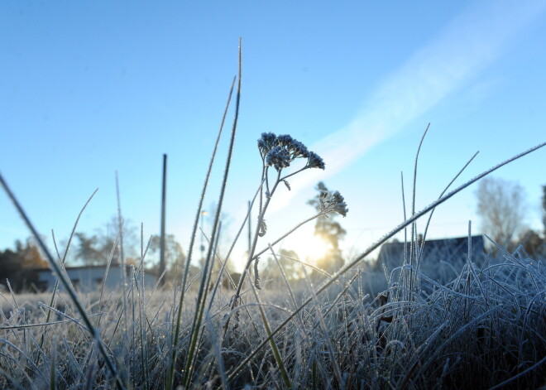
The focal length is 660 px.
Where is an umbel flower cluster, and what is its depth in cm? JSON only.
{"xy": [285, 151], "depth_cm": 67.2}
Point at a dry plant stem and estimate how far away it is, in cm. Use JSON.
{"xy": [251, 251], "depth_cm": 63.9}
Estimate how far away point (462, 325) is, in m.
0.713
